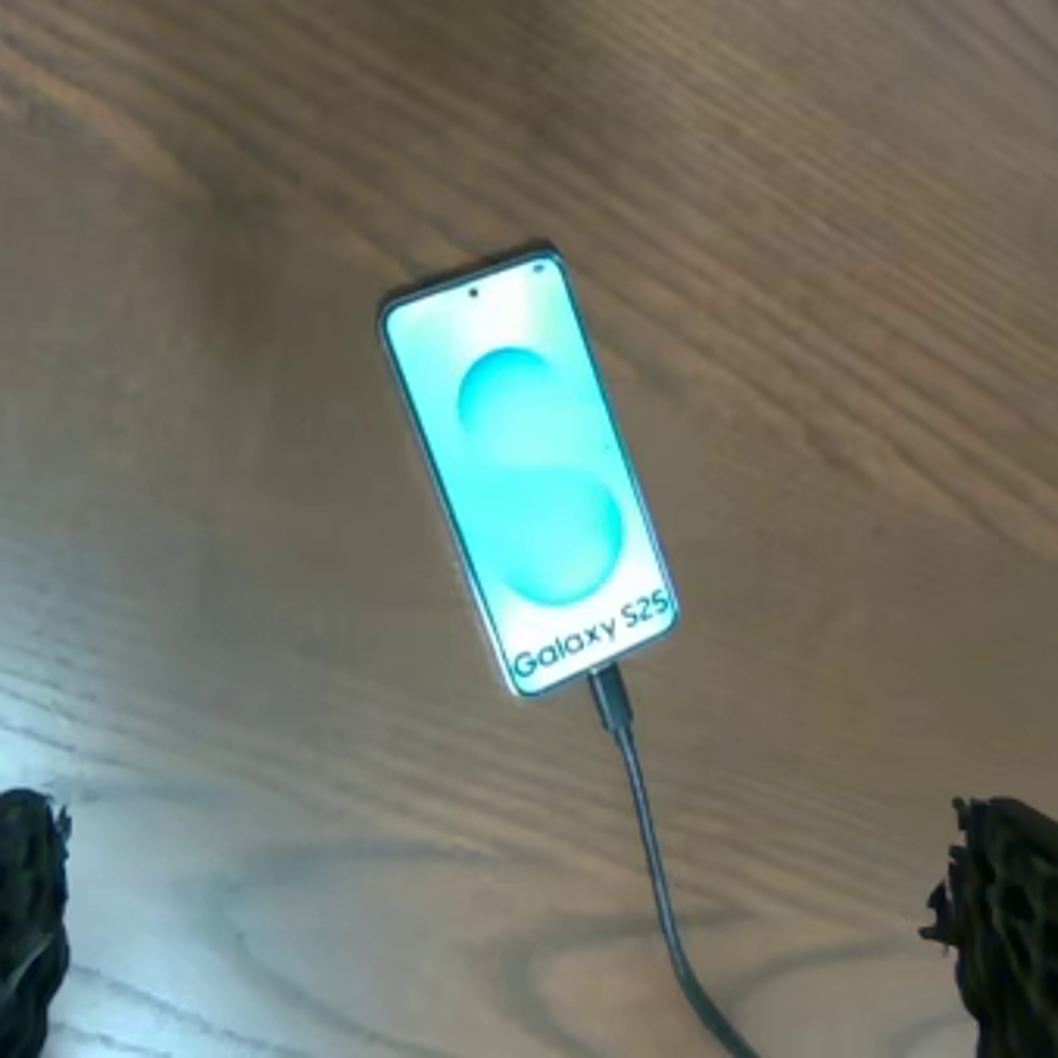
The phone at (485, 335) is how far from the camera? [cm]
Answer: Estimated at 34.8 centimeters.
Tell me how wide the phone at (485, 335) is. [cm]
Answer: I'd put it at 6.9 centimeters.
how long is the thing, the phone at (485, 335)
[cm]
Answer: About 14.6 centimeters, I think.
